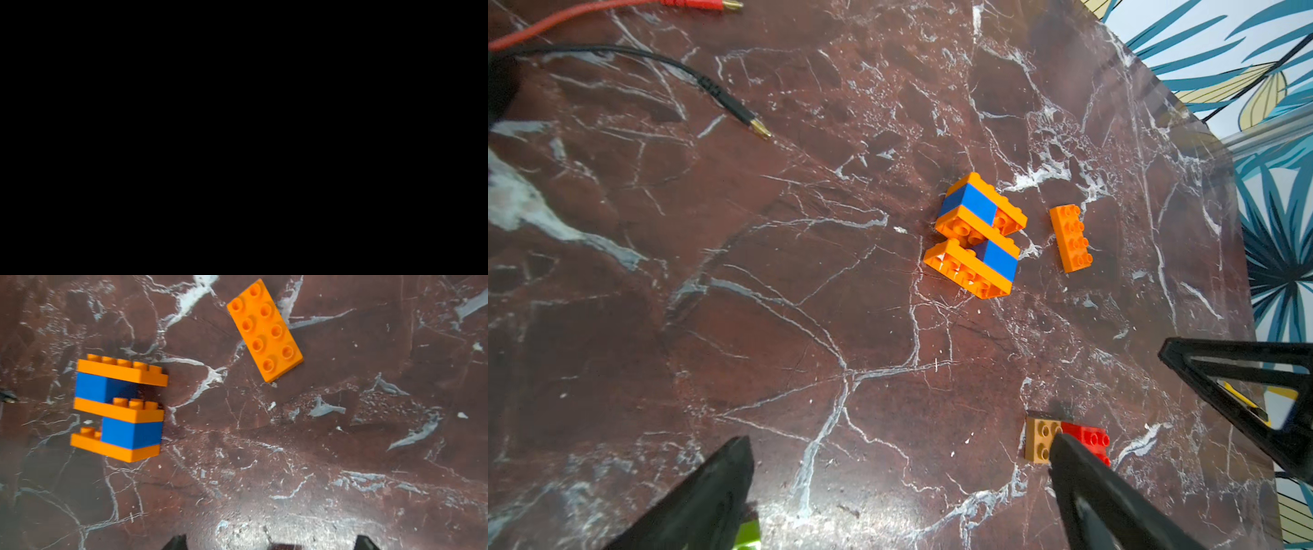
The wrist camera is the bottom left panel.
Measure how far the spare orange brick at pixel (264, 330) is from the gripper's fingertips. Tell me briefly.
Close to 13.1 cm.
